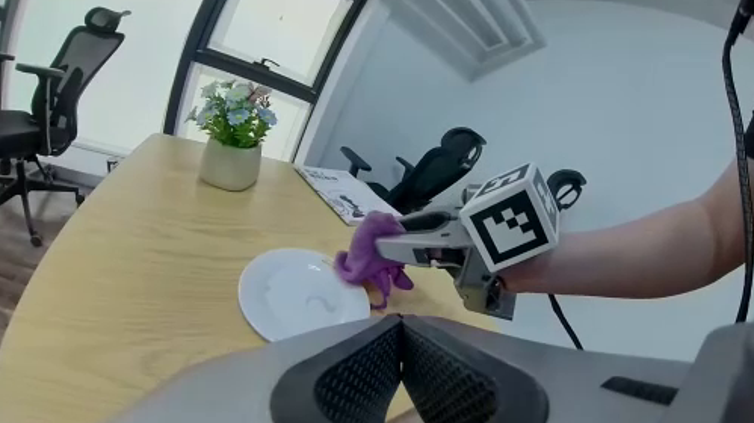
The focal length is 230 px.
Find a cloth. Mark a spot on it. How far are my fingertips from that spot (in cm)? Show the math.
Where the fingertips would meet: pixel (415, 308), depth ≈ 11.0 cm
Cloth: pixel (360, 265), depth ≈ 27.5 cm
Forward = object depth - fingertip depth = 27.5 - 11.0 = 16.5 cm
Right of the fingertips ≈ -5.7 cm
Down from the fingertips ≈ 2.3 cm
Total distance = sqrt(forward^2 + right^2 + down^2) = sqrt(16.5^2 + (-5.7)^2 + 2.3^2) = 17.6 cm
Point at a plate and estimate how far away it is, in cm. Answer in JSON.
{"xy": [289, 292], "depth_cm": 23.9}
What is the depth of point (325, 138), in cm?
144.7
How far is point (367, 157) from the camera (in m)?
1.69
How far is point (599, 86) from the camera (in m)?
1.04
